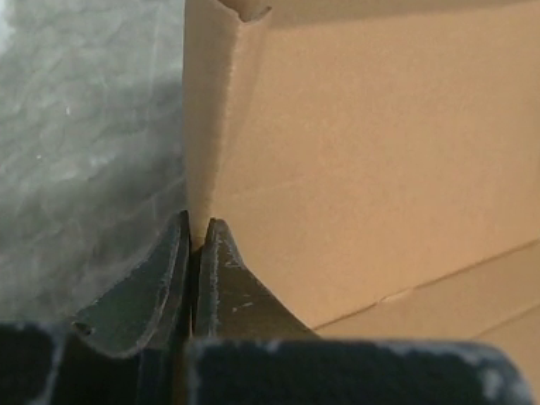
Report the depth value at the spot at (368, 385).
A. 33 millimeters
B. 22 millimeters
A. 33 millimeters

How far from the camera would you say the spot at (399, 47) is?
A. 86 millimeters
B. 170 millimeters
B. 170 millimeters

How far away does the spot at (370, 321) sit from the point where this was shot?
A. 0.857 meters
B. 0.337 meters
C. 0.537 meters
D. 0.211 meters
D. 0.211 meters

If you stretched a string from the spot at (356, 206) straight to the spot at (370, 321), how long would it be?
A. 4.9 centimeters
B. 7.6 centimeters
A. 4.9 centimeters

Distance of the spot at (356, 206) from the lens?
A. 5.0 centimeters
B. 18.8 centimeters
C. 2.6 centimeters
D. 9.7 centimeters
B. 18.8 centimeters

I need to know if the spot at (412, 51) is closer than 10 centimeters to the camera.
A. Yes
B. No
B. No

